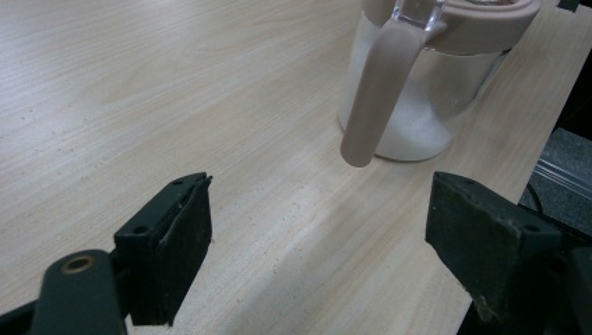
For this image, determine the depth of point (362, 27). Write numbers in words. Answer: six inches
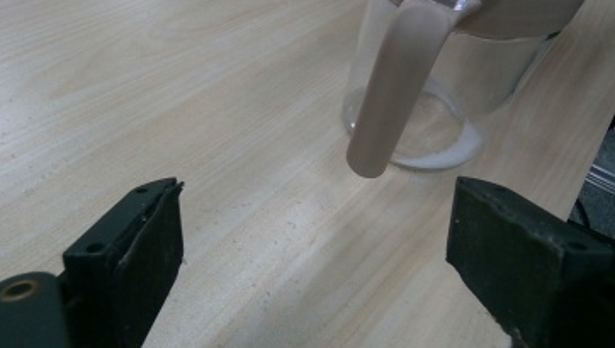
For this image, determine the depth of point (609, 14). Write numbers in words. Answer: thirteen inches
